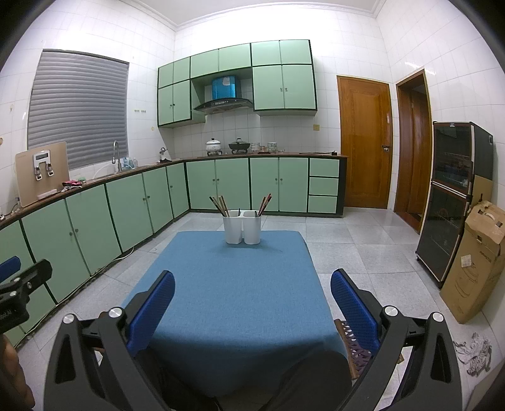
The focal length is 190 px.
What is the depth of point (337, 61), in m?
2.020
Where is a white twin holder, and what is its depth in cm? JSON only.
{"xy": [240, 226], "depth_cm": 76.9}
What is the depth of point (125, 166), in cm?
202.7
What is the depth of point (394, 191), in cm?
245.3
